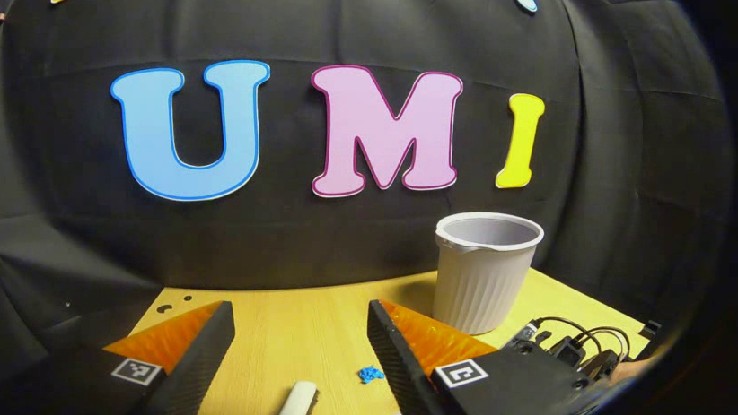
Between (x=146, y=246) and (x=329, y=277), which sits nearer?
(x=146, y=246)

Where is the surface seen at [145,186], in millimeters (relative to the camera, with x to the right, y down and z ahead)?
(-435, -35, 441)

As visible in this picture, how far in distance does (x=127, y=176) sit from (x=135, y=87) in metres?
0.211

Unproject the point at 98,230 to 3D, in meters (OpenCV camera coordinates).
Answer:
(-0.589, 0.087, 0.428)

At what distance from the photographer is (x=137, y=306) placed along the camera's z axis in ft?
1.697

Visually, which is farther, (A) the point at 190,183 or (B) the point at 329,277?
(B) the point at 329,277

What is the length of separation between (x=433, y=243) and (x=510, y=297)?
27.1 centimetres

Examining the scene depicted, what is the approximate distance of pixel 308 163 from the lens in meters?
0.545

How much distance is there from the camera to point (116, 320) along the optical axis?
45.9 centimetres

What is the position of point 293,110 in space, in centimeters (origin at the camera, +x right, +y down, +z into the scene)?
(-13.9, -20.9, 50.1)

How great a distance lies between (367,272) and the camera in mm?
704

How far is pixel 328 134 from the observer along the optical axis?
0.537 m

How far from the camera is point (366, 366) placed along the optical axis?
47.6 centimetres

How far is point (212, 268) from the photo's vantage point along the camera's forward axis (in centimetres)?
57.0

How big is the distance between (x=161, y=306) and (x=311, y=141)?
0.588m

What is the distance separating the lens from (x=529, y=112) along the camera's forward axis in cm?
70.9

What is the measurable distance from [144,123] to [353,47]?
18.02 inches

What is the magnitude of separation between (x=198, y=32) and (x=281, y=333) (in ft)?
2.389

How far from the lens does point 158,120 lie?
0.409 metres

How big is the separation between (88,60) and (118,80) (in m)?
0.122
